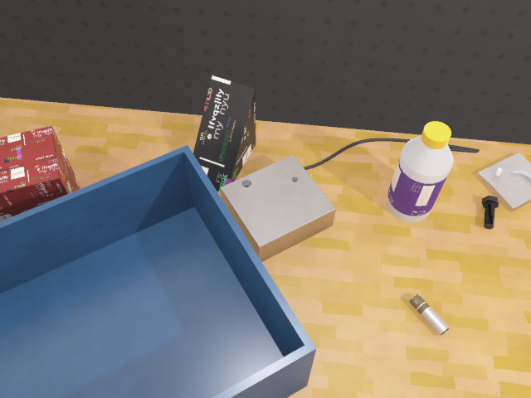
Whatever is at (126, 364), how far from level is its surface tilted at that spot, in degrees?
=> 0
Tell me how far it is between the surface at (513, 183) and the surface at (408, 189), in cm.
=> 18.5
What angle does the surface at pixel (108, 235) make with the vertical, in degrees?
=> 0
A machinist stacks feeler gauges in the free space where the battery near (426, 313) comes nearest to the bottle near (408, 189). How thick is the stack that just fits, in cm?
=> 10.5
